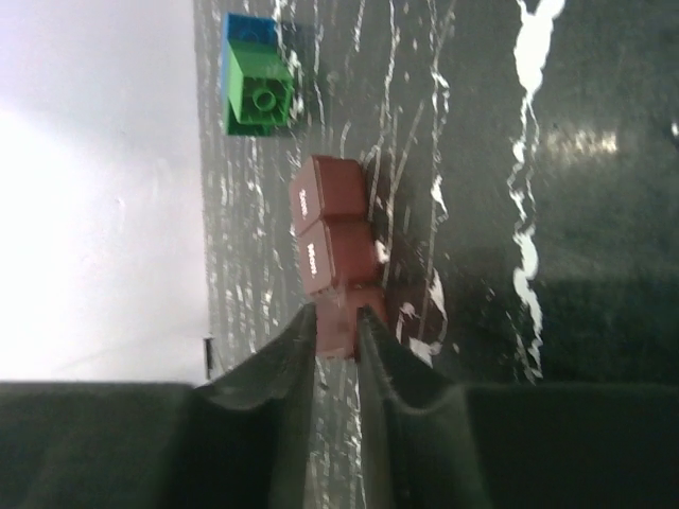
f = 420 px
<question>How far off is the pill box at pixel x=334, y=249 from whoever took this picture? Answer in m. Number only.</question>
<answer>0.168</answer>
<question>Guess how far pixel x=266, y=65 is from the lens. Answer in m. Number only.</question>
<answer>0.267</answer>
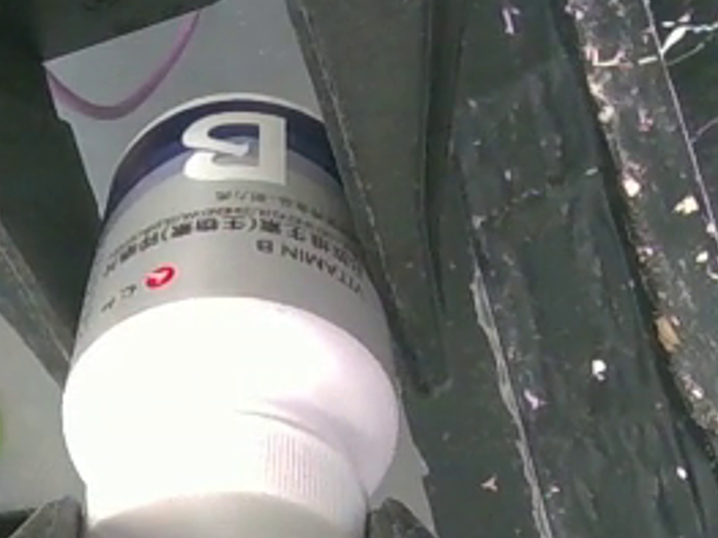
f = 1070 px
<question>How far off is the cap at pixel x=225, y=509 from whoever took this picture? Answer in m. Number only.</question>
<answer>0.129</answer>
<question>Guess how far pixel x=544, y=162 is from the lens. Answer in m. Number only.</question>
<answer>0.464</answer>
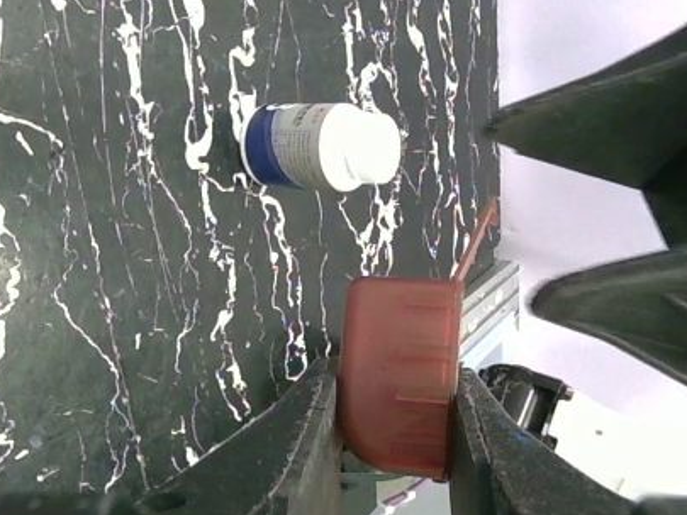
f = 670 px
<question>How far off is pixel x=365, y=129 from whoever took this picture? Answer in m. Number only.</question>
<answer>0.375</answer>
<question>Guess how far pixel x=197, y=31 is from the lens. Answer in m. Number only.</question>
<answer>0.376</answer>
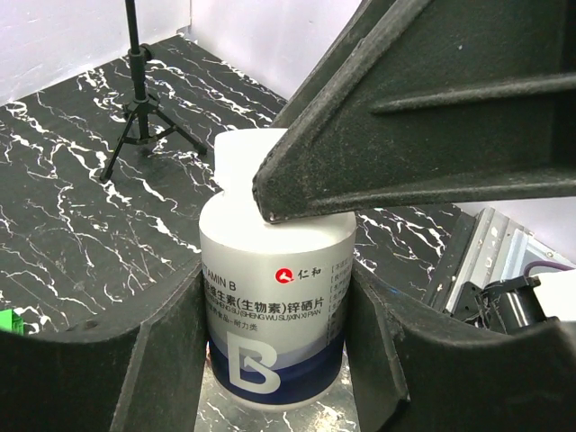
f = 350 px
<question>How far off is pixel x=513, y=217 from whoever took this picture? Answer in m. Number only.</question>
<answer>0.654</answer>
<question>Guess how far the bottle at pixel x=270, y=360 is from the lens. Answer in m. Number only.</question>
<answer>0.107</answer>
